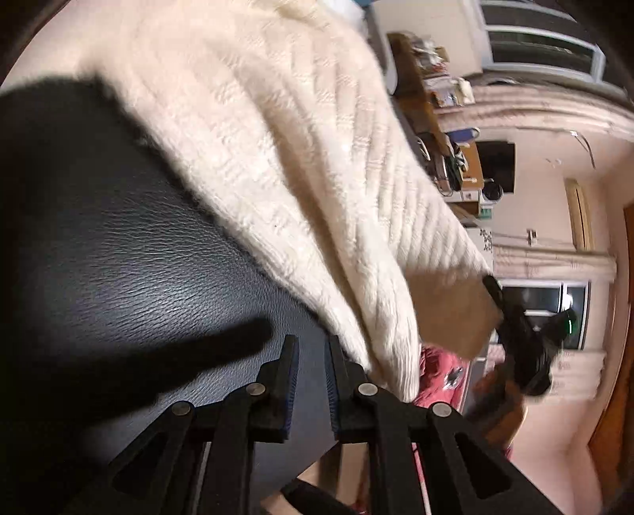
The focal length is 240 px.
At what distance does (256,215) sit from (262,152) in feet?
0.116

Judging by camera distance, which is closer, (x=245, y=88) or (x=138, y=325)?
(x=138, y=325)

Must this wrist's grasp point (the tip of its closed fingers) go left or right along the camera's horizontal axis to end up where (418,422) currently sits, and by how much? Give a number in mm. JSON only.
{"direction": "right", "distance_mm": 35}

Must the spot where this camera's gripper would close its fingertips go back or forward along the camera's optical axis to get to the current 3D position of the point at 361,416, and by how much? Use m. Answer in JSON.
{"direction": "back", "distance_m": 0.061}

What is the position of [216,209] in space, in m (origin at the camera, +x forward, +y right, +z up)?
(0.094, -0.040, 0.027)

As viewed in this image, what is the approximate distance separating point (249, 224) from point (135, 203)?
0.051 metres

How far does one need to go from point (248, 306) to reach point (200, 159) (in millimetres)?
71

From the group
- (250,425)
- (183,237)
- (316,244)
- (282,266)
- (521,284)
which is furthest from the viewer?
(521,284)

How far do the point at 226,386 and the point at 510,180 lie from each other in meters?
2.778

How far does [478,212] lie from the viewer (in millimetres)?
2150

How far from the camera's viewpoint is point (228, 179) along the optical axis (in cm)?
9.6

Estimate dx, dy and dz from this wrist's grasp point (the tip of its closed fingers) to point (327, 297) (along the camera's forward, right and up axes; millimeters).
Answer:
(19, 9, 21)

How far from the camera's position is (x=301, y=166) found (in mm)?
129

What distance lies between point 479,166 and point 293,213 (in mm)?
2187

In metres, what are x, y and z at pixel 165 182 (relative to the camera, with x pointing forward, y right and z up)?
(0.078, -0.058, 0.036)

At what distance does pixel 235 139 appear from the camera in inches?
3.85

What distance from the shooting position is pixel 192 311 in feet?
0.297

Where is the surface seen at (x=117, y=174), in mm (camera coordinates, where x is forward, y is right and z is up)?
(62, -72, 37)

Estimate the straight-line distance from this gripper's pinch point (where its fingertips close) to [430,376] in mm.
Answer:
923

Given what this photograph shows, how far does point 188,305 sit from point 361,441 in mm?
82

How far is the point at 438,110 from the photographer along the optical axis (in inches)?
37.46

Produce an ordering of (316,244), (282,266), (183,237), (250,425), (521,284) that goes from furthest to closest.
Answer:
(521,284), (316,244), (282,266), (183,237), (250,425)

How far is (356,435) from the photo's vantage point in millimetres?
65

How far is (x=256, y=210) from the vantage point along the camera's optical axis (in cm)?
10.8

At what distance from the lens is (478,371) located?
2.310m

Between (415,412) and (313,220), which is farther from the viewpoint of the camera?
(313,220)

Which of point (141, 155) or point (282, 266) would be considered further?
point (282, 266)
